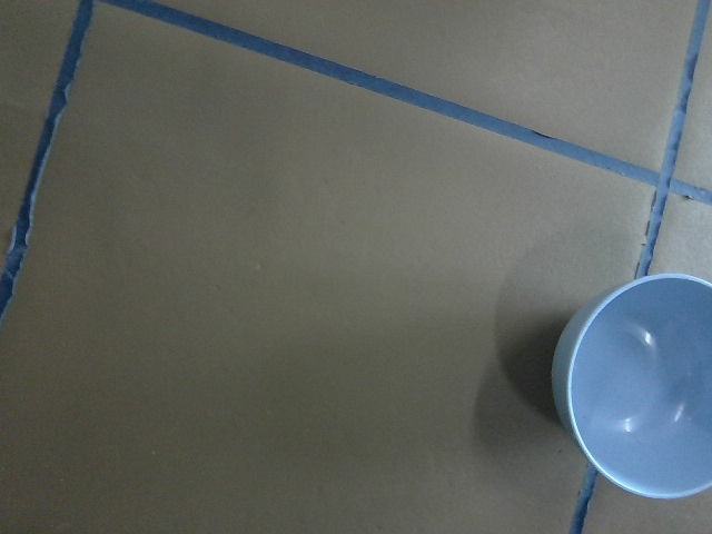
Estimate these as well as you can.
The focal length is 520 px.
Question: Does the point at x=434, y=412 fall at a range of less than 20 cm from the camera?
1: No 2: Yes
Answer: 1

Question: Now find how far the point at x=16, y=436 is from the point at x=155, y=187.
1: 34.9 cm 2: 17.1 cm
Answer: 2

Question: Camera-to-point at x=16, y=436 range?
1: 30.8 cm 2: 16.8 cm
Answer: 1

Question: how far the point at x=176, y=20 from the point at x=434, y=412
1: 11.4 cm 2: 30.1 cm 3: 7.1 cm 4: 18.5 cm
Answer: 2

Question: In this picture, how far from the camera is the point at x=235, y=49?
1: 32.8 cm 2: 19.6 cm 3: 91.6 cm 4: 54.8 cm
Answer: 1

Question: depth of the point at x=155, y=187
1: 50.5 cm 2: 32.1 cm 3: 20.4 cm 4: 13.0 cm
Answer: 2

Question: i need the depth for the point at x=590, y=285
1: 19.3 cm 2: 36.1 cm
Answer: 2

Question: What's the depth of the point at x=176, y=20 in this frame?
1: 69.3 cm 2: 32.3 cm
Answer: 2

